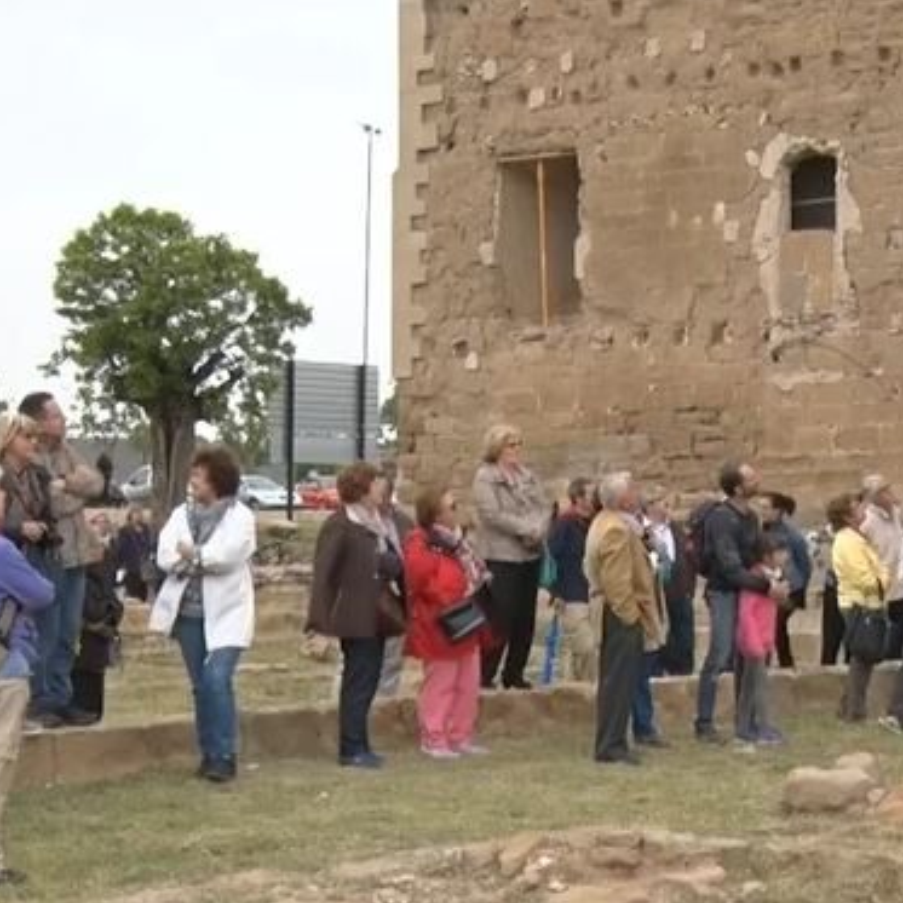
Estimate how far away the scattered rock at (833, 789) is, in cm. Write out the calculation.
Opposite edges: (780, 786), (874, 786)
Real size ≈ 38.2 cm
Apparent size = 874 − 780 = 94 px
Focal length ≈ 2360 px
Depth = focal length × real size / apparent size = 2360 × 38.2 / 94 = 959.1 cm
